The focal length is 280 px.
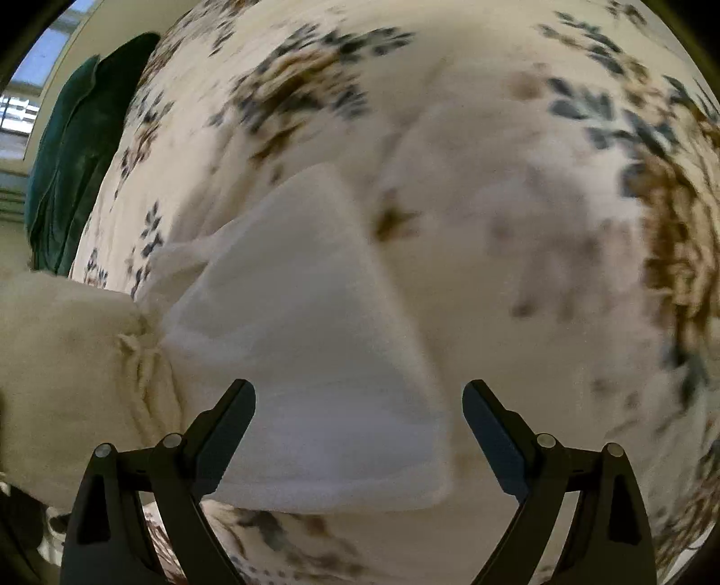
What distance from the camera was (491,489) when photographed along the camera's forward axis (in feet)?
0.428

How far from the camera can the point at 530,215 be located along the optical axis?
0.427 feet

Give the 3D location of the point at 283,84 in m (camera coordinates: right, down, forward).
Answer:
(-0.073, -0.218, 0.204)

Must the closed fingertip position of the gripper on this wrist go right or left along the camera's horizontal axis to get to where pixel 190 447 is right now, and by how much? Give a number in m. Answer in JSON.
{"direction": "left", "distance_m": 0.049}

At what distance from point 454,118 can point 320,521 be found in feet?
1.006

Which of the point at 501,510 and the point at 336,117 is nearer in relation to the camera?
the point at 501,510

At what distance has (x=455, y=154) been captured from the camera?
0.145 meters

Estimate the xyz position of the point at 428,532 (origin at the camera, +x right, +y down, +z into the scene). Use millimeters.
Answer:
(49, 157, 141)

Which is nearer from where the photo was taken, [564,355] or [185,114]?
[564,355]

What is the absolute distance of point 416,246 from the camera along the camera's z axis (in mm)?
155

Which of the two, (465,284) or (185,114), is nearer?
(465,284)

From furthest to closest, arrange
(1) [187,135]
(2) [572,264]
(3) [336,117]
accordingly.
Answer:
(1) [187,135], (3) [336,117], (2) [572,264]

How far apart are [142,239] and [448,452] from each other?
1.403 feet

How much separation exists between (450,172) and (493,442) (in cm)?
14.4

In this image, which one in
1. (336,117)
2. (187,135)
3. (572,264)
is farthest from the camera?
(187,135)

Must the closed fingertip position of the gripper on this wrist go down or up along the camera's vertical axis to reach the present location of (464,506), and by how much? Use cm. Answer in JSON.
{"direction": "down", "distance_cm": 9.3}

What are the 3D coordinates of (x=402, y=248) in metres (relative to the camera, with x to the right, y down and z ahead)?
(0.026, -0.033, 0.158)

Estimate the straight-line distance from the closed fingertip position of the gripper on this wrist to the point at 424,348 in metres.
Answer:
0.044

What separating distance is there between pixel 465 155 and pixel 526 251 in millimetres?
68

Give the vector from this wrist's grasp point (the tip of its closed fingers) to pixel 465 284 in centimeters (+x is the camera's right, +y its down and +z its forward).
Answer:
(5.8, -4.8, 1.5)

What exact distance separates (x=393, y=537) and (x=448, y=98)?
1.024 feet

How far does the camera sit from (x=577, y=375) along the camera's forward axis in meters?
0.118

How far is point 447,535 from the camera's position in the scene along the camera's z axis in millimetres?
136

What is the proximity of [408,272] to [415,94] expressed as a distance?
134mm

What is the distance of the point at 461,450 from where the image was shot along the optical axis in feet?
0.459

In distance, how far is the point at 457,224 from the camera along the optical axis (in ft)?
0.480

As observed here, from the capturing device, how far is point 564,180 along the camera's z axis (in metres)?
0.119
